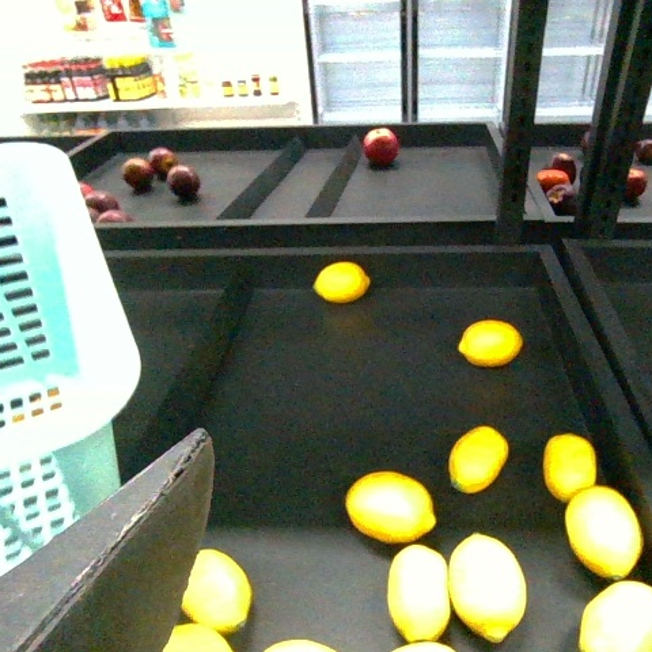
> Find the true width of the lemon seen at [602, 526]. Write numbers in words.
seven centimetres
